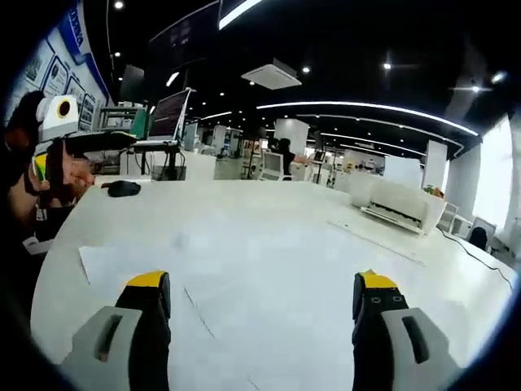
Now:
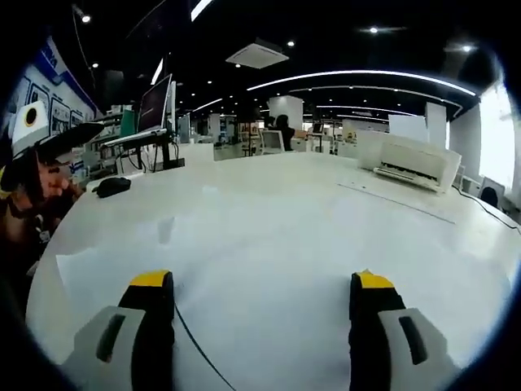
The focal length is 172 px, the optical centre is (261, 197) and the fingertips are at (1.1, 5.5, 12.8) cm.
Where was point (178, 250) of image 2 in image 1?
[178, 262]
